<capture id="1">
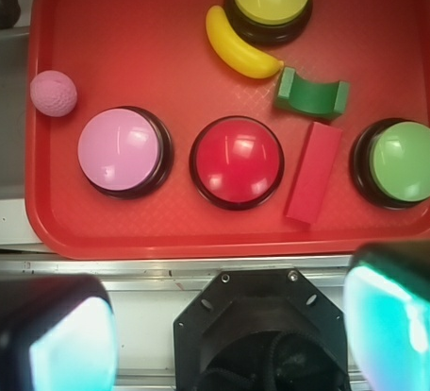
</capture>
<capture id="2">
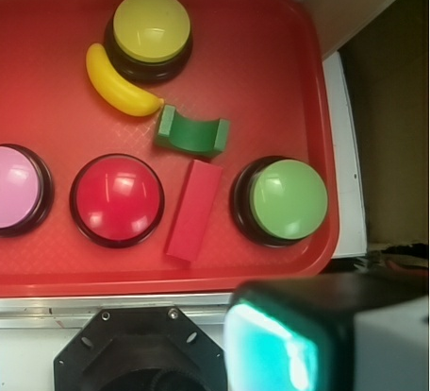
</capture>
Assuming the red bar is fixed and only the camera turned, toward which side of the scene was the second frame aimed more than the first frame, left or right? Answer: right
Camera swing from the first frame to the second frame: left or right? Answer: right
